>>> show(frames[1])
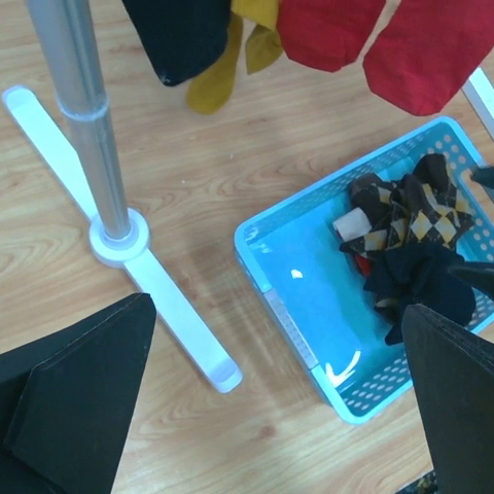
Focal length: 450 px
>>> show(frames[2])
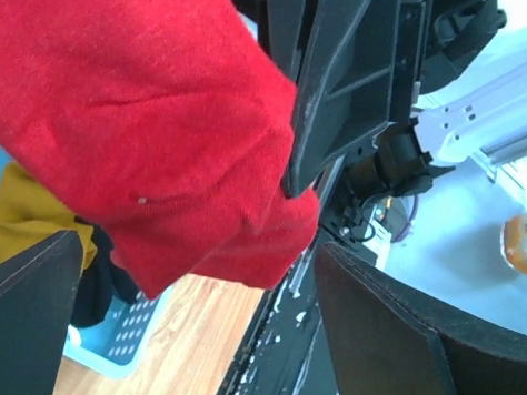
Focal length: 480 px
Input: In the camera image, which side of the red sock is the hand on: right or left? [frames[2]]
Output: right
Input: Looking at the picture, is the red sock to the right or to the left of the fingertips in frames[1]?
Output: right
